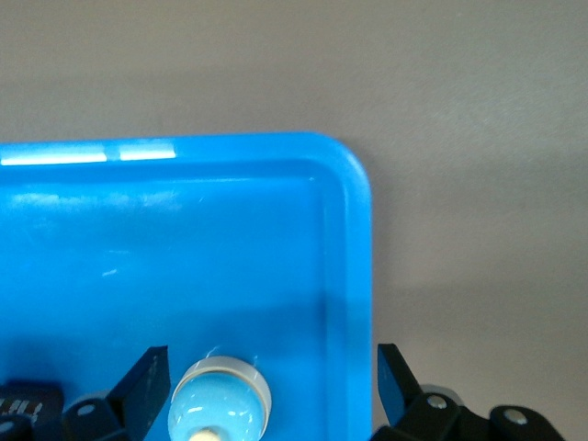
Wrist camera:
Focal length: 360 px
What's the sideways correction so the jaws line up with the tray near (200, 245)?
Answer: 0.049 m left
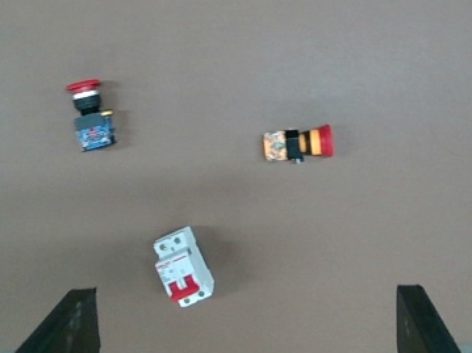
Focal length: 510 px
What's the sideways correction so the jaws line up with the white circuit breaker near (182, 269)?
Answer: 0.089 m left
